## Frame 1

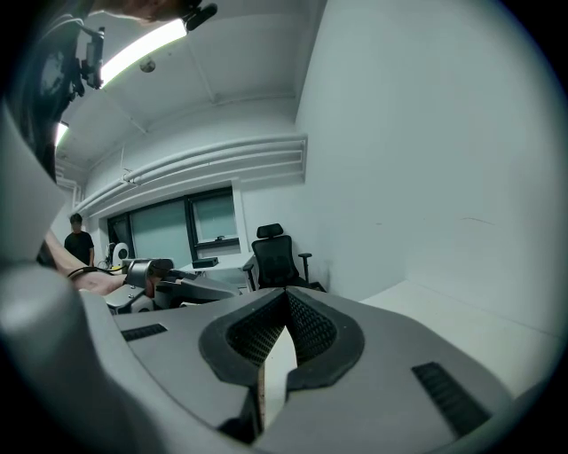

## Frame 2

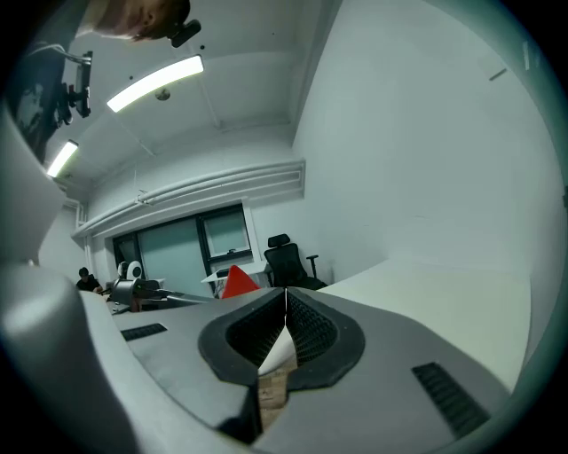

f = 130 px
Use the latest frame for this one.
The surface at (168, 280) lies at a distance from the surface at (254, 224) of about 7.2 ft.
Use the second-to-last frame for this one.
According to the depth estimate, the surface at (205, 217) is 6.7 ft from the camera.
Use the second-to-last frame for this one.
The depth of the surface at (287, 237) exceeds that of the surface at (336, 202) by 2.4 ft.
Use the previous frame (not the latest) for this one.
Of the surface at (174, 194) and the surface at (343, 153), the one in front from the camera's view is the surface at (343, 153).
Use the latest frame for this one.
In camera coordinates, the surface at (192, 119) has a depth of 5.4 ft.
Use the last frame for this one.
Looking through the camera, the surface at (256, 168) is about 5.3 ft away.
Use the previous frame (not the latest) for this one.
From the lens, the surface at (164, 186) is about 5.4 ft away.
